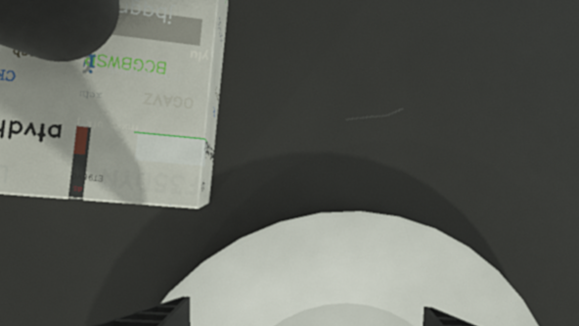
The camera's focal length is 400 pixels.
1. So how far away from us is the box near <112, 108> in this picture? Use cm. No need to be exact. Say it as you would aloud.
Eighteen centimetres.
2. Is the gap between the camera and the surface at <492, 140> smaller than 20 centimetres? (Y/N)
N.
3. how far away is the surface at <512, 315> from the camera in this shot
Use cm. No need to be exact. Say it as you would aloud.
Twenty-four centimetres.
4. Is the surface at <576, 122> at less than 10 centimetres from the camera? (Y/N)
N.
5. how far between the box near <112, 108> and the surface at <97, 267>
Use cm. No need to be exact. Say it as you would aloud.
Ten centimetres.
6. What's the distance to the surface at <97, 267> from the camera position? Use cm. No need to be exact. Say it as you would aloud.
Twenty-three centimetres.
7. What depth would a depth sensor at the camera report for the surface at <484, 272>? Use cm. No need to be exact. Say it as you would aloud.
Twenty-four centimetres.
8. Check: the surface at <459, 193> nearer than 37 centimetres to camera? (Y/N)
Y.
